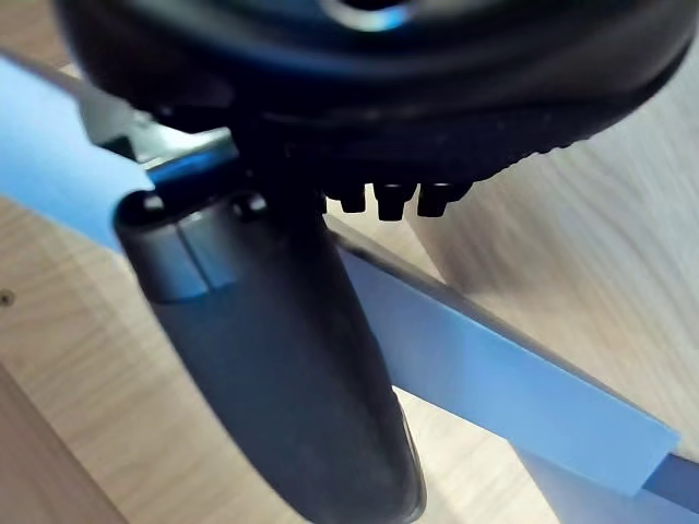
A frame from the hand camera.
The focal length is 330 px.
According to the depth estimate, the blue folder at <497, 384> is 4.5in from the camera.
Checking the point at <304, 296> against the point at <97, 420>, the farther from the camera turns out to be the point at <97, 420>.
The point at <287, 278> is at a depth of 2.5in.
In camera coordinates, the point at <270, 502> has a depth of 12.0in.
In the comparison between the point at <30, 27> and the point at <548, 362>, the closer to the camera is the point at <548, 362>.
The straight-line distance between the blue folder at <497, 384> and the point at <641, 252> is 4.8in.
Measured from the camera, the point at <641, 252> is 6.7in away.
